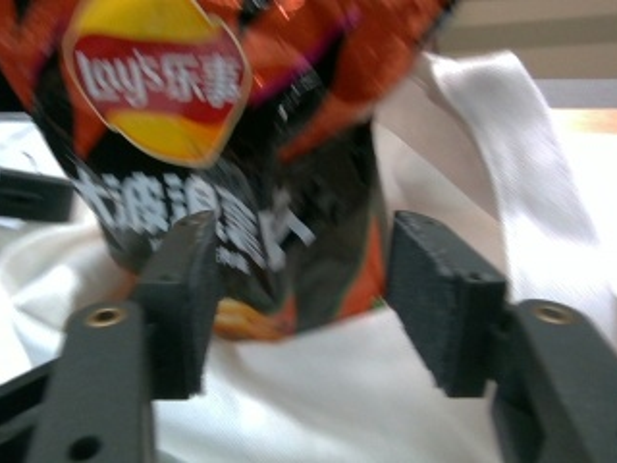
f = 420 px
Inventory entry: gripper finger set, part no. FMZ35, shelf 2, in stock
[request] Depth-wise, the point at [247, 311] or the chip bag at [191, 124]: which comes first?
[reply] chip bag at [191, 124]
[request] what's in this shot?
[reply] A black and orange Lay's chip bag sits between two dark gripper fingers, over a white cloth item with a strap.
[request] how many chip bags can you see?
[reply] Just one
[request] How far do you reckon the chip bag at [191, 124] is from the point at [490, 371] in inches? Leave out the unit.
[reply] 3.8
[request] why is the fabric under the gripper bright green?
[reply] It isn't green, the fabric is white.
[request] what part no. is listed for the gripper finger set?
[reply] FMZ35
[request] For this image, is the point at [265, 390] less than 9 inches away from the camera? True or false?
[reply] True
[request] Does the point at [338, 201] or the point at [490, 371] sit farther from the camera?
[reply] point at [338, 201]
